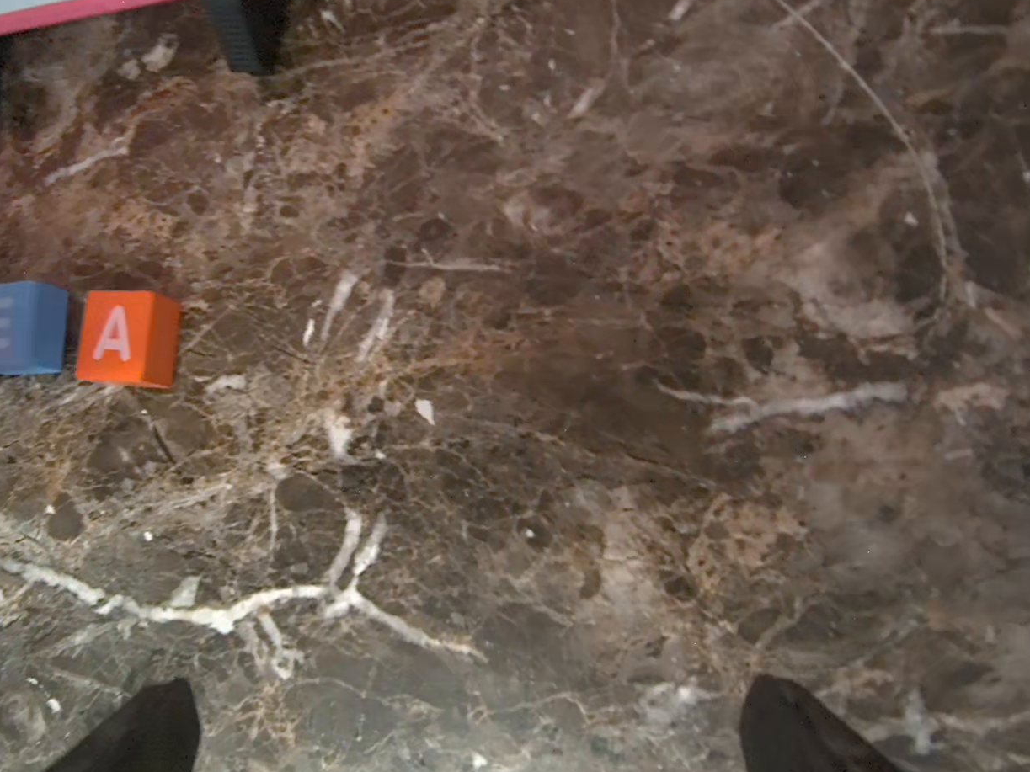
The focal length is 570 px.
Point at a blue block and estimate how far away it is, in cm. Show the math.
Location: (16, 344)
Opposite edges: (14, 374), (22, 282)
Apparent size = √((22 − 14)² + (374 − 282)²) = 92 px
True size ≈ 3.2 cm
Distance from the camera = focal length × true size ÷ apparent size = 570 × 3.2 ÷ 92 = 19.8 cm
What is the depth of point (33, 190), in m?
0.24
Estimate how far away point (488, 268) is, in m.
0.18
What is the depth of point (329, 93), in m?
0.20
